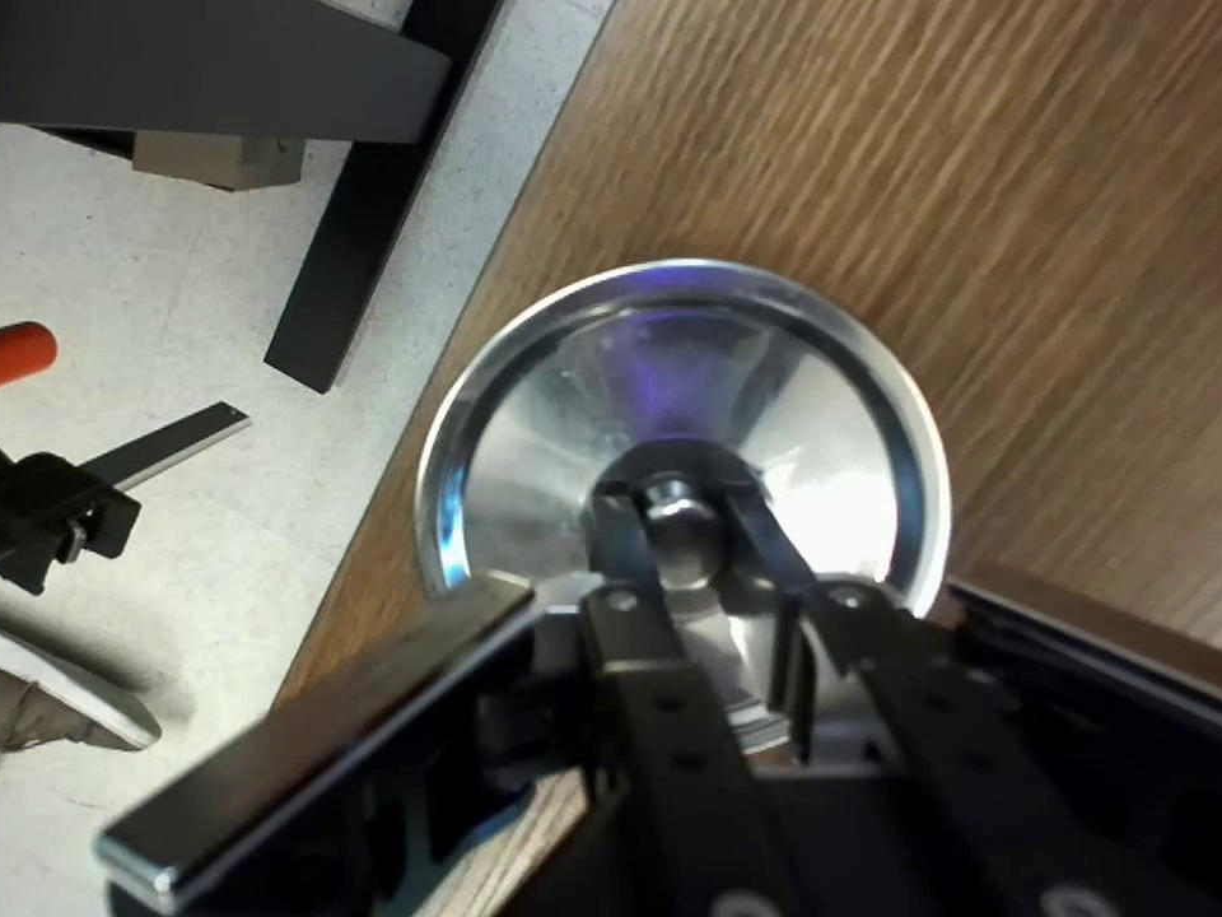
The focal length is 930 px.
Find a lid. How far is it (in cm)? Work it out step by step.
Location: (684, 348)
Edges: (435, 420), (940, 444)
Apparent span = sqrt((940 - 435)**2 + (444 - 420)**2) = 506 px
Physical span ~ 9.6 cm
Distance from the camera = focal length * physical span / apparent span = 930 * 9.6 / 506 = 17.6 cm
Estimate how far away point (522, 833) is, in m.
0.231
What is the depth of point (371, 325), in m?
0.996
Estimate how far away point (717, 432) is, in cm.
17.8
